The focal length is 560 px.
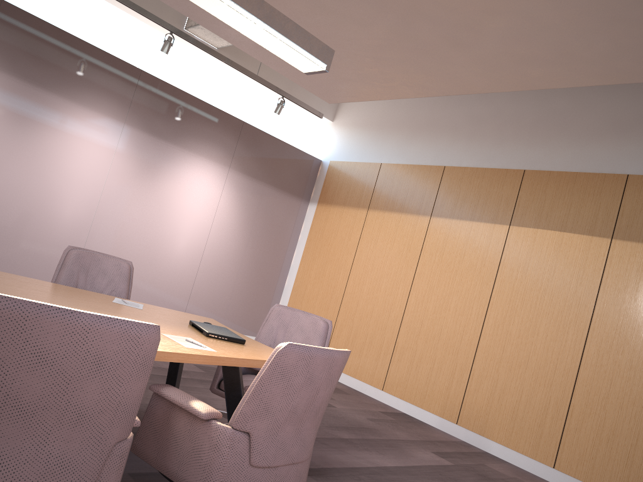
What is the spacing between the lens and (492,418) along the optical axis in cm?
576

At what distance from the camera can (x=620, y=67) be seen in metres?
3.66

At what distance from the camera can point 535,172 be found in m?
6.13

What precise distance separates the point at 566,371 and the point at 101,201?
5405mm

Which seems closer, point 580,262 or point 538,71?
point 538,71

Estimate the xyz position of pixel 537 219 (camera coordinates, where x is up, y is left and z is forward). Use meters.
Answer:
(0.23, -2.32, 5.98)

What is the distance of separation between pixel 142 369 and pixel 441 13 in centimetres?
308

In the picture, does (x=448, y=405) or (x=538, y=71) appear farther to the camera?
(x=448, y=405)

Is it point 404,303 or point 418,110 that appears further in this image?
point 418,110

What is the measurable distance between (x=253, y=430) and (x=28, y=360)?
2.96 feet

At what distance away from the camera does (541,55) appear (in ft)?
12.5

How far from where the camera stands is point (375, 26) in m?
4.08

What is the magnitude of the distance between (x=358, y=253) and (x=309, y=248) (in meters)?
1.02

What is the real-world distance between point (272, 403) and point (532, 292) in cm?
447

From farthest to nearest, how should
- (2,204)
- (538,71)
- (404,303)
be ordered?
(404,303) > (2,204) > (538,71)

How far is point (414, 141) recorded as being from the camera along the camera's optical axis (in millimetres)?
7525

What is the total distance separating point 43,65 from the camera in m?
5.99

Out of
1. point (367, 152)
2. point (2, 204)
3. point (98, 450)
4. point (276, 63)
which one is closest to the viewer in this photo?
point (98, 450)

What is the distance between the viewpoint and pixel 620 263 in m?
5.27

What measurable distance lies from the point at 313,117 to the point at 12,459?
26.0ft

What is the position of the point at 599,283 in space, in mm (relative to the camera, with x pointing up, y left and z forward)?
(-414, -2674, 5360)

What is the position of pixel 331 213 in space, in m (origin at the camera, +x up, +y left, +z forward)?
(0.41, -0.15, 8.31)

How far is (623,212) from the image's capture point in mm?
5370
